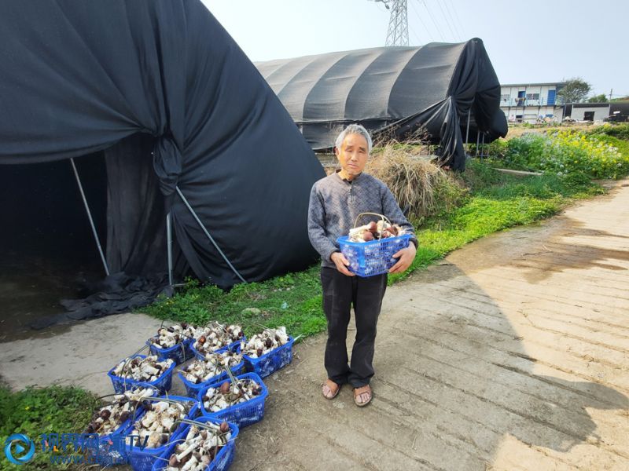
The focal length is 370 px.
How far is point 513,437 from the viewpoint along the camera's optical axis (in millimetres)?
2021

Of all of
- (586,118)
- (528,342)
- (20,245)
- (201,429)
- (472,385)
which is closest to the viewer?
(201,429)

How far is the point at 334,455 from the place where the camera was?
1.96m

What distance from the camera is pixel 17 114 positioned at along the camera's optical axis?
269 cm

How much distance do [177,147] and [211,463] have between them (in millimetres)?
3020

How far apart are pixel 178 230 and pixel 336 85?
8.11 metres

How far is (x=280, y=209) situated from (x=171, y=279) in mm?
1495

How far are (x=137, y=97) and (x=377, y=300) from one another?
2.85m

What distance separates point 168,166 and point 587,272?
4920mm

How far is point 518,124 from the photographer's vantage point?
3403 cm

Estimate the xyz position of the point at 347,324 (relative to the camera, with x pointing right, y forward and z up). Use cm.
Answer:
(20, 230, -56)

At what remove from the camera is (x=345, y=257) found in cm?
195

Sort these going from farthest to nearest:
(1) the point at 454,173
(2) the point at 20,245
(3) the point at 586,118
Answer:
(3) the point at 586,118 → (1) the point at 454,173 → (2) the point at 20,245

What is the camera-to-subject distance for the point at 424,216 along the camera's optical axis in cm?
685

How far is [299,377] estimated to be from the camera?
2.63 meters

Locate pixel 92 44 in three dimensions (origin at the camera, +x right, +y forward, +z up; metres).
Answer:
(-1.86, 3.09, 1.60)

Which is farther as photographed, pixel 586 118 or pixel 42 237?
pixel 586 118

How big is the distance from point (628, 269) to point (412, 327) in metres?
3.10

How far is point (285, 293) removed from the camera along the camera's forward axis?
417 cm

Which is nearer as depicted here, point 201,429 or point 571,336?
point 201,429

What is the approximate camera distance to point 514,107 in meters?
49.7

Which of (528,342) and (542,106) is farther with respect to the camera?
(542,106)

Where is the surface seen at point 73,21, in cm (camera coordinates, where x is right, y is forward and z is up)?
(-194, 297, 172)
